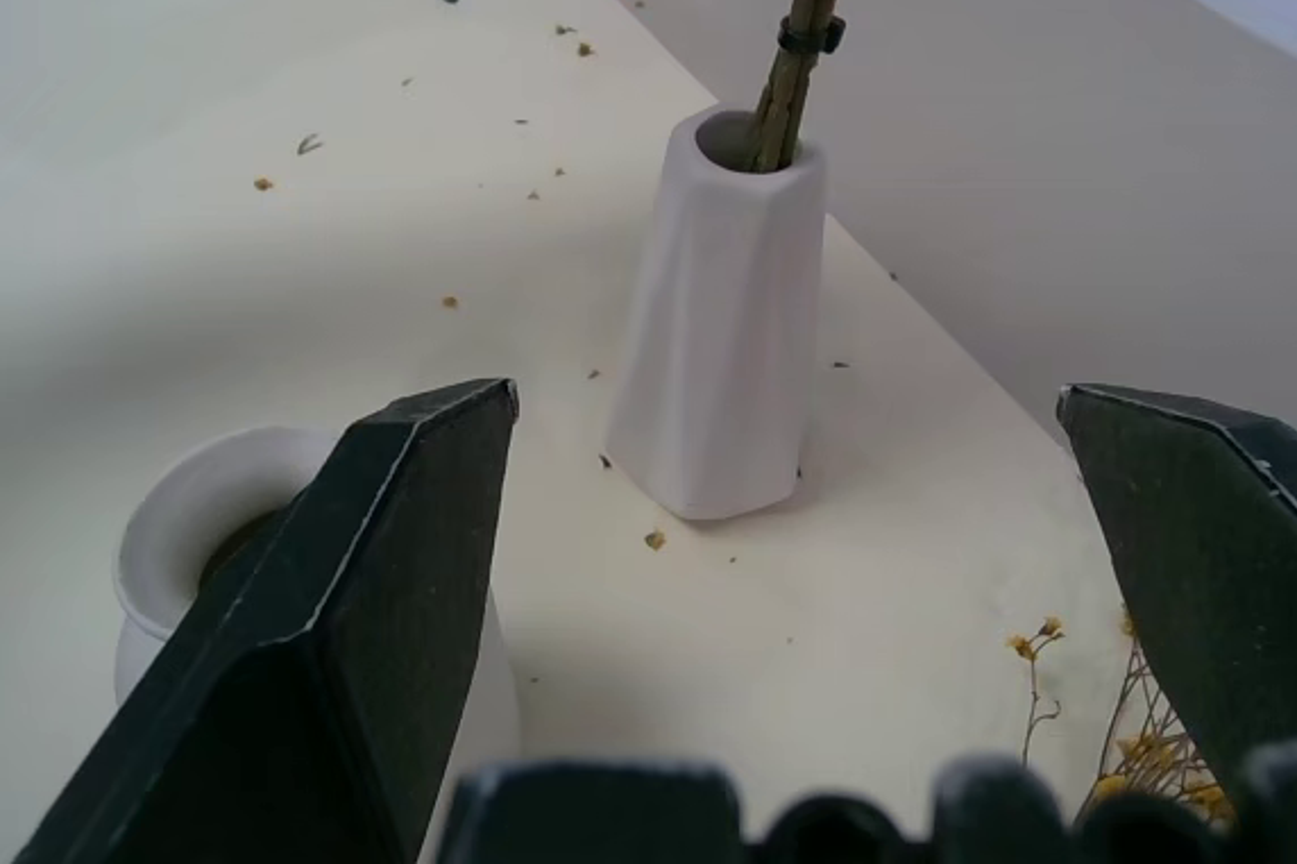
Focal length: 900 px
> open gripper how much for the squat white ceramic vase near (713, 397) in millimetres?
59
